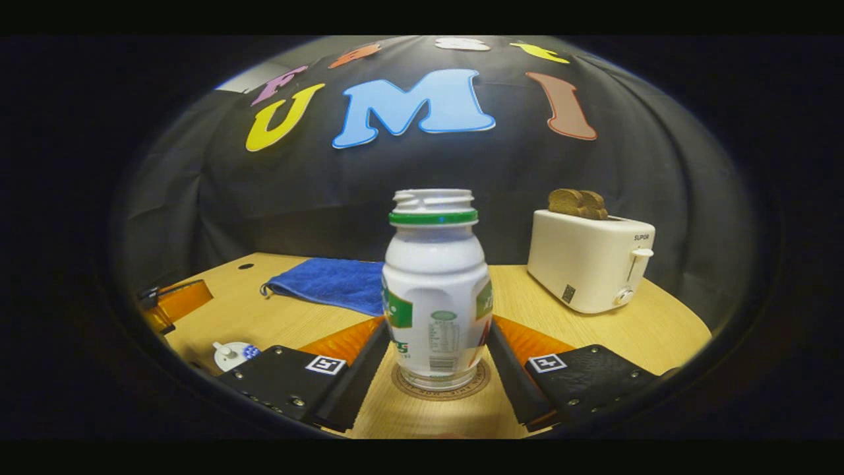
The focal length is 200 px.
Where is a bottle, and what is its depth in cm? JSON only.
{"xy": [435, 278], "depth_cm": 9.1}
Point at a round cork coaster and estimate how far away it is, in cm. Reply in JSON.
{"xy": [476, 384], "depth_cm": 13.2}
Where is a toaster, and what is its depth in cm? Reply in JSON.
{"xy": [590, 253], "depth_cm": 16.5}
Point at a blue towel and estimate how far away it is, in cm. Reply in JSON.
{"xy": [338, 282], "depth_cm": 29.9}
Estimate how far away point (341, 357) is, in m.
0.081
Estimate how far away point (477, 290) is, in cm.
9.6
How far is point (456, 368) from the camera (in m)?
0.111
